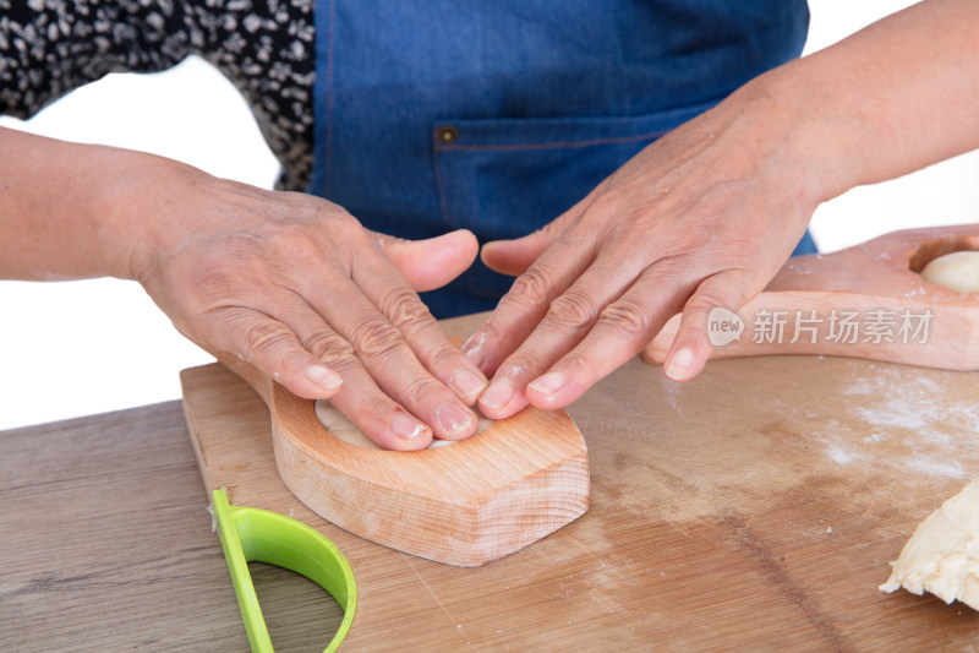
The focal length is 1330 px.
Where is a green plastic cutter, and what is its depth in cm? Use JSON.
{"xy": [280, 553], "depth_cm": 48.8}
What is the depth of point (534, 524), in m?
0.474
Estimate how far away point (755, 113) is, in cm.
56.4
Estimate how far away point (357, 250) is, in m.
0.552
